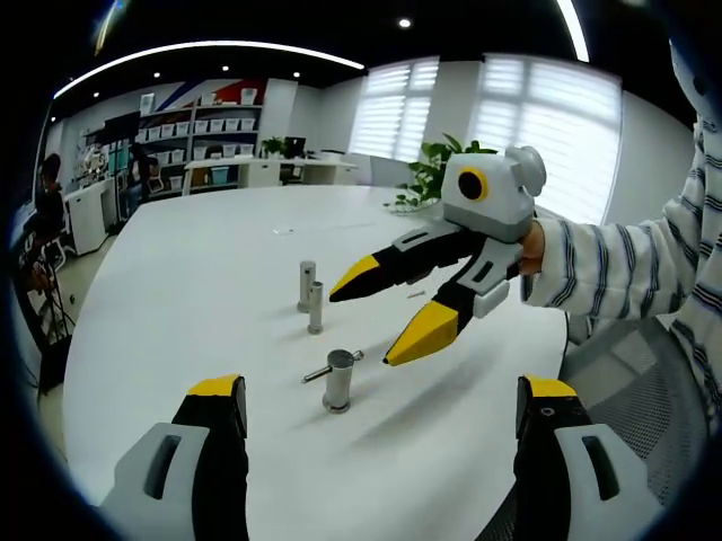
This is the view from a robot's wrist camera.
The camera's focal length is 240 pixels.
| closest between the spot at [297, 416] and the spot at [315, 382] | spot at [297, 416] |
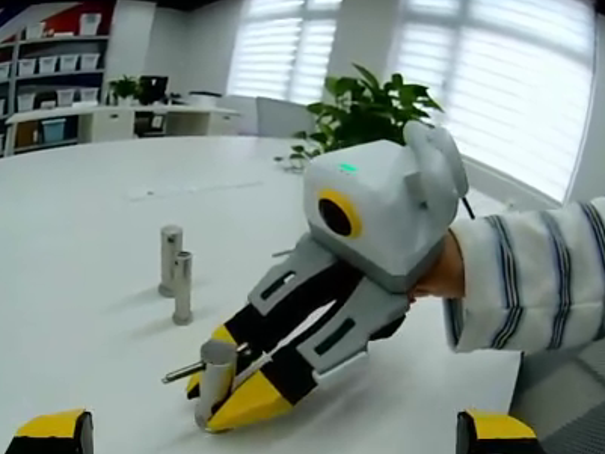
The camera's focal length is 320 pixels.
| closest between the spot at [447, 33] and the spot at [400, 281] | spot at [400, 281] |
